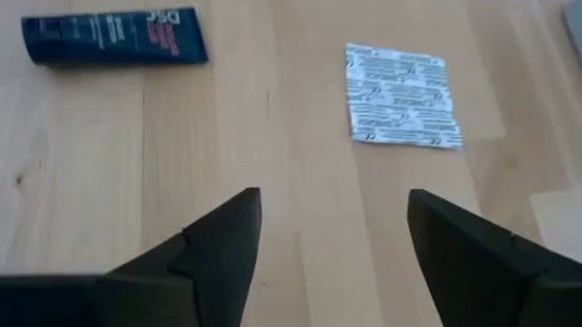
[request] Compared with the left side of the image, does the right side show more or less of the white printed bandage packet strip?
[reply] more
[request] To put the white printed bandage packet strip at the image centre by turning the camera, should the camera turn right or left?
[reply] right
